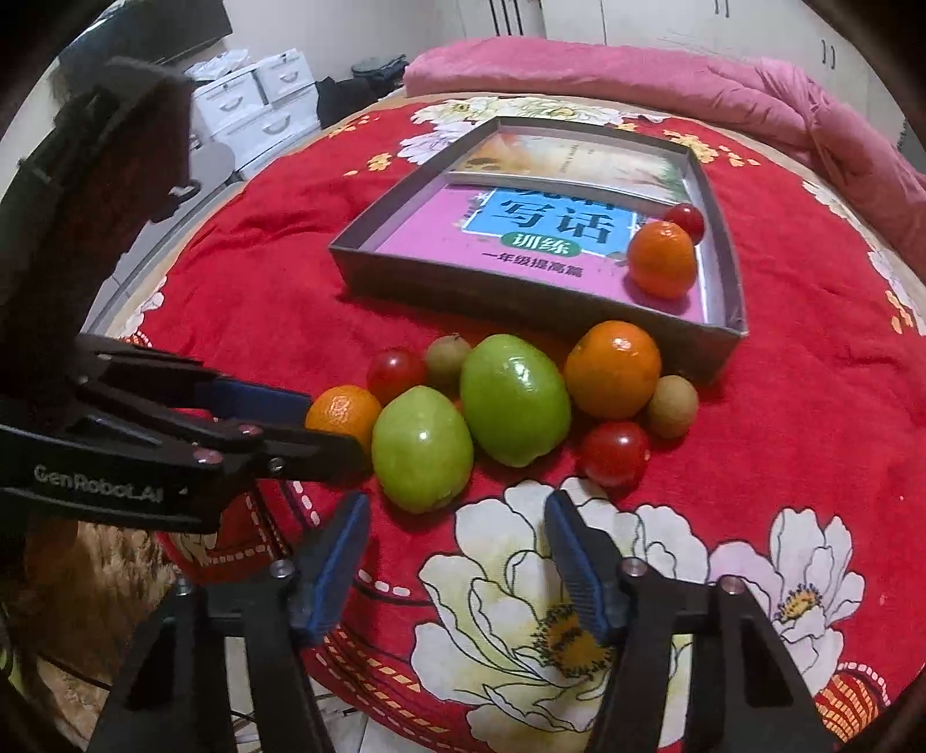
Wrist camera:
In the photo, the red cherry tomato at column 397, row 369 appears, relative to the mandarin at column 612, row 369, more to the left.
the location of the glossy green oval fruit at column 513, row 390 relative to the mandarin at column 612, row 369, in camera left/right, up/down, forward/back: 3.8 centimetres left, 0.8 centimetres down and 0.5 centimetres forward
